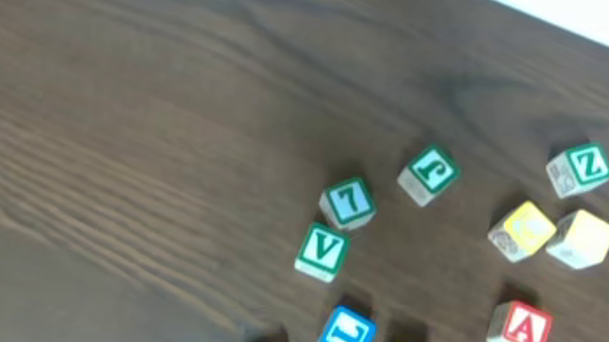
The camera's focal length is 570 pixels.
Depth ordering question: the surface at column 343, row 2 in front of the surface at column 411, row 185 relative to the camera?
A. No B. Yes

A

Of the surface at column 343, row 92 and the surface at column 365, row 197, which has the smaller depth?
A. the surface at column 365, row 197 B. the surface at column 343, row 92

A

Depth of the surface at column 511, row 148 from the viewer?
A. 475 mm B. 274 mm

A

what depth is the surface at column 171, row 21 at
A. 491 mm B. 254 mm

A

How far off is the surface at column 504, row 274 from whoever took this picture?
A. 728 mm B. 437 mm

B

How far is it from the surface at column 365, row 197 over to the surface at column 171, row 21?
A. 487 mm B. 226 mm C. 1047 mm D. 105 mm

B

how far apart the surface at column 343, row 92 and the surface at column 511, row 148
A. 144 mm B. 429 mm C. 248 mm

A

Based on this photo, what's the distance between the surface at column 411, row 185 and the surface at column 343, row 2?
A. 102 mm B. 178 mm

B

